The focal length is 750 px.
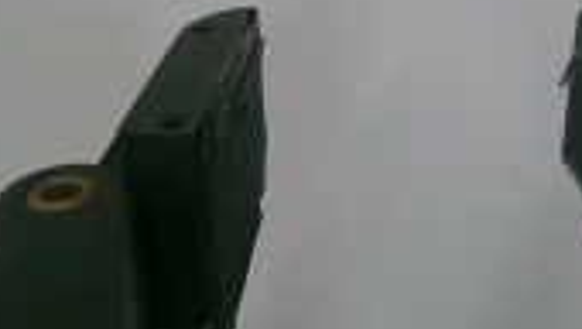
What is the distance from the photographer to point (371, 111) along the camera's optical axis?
177 mm

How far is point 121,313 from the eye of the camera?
6.4 centimetres

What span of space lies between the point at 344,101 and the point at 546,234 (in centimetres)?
5.8

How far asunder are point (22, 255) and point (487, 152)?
0.13 meters

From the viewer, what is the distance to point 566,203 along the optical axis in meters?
0.18

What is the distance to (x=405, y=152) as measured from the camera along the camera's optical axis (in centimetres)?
17.5

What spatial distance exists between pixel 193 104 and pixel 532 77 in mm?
121

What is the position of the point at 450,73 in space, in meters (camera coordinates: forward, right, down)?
(0.179, 0.039, -0.022)

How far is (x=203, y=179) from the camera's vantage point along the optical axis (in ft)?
0.26

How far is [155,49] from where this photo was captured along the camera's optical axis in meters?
0.18

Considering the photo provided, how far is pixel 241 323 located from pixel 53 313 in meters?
0.10

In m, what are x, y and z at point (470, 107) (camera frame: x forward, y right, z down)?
(0.178, 0.044, -0.014)

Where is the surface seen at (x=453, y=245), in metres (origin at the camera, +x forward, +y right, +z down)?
(0.172, 0.038, 0.018)

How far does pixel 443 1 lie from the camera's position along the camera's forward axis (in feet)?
0.60

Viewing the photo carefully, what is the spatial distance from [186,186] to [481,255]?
0.11 metres

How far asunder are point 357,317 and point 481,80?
0.06 metres

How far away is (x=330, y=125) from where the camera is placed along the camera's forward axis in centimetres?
17.5

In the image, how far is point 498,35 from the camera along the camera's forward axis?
18.2cm
